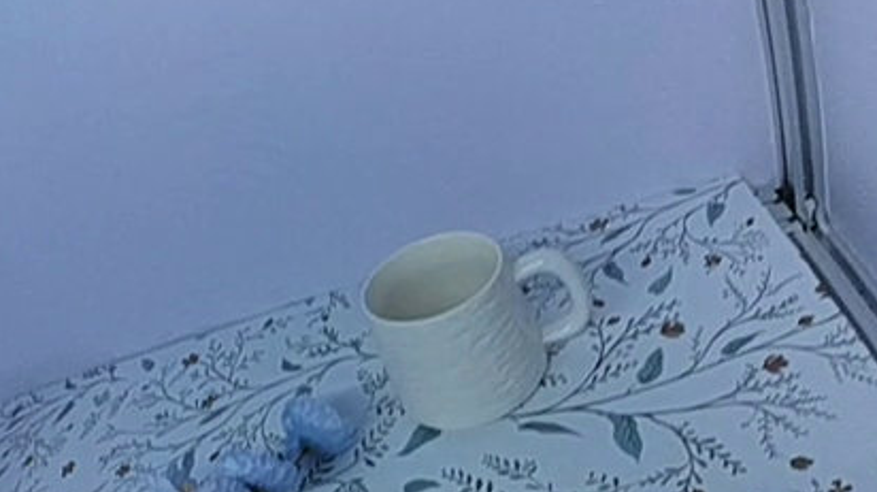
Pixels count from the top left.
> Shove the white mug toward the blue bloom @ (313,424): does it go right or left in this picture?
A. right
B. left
B
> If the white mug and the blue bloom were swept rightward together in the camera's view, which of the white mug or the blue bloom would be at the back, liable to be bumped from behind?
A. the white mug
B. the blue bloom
B
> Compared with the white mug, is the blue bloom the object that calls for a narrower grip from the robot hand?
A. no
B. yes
B
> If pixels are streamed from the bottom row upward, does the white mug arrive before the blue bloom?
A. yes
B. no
B
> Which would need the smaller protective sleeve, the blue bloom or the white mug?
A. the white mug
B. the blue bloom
B
